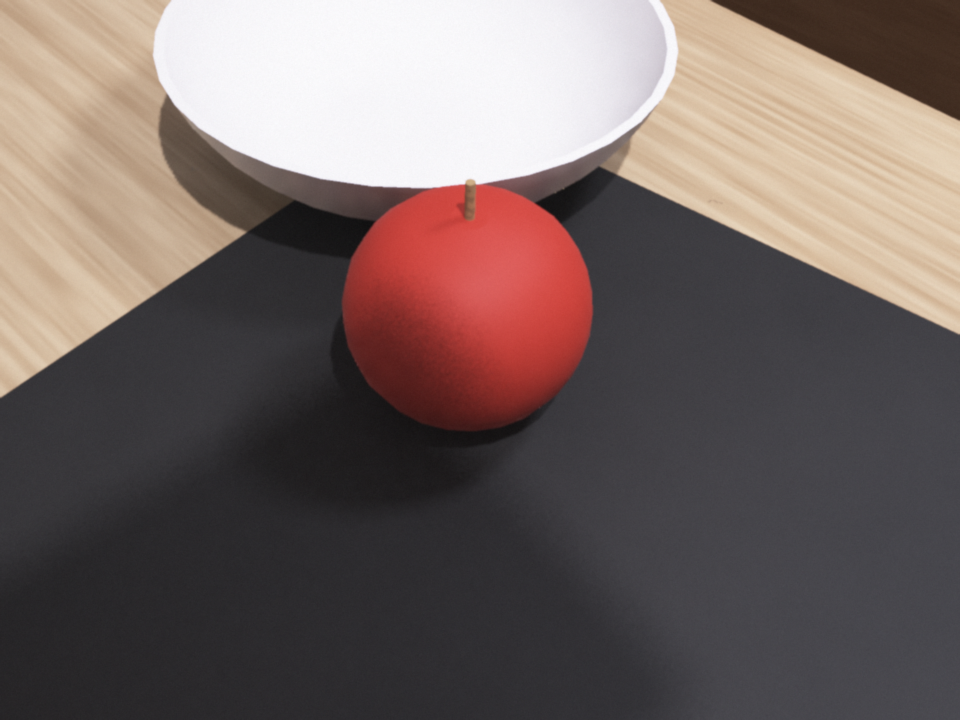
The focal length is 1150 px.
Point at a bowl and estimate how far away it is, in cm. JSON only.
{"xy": [414, 91], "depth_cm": 39.8}
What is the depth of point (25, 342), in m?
0.315
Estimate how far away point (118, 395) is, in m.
0.302
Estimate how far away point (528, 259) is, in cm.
26.3
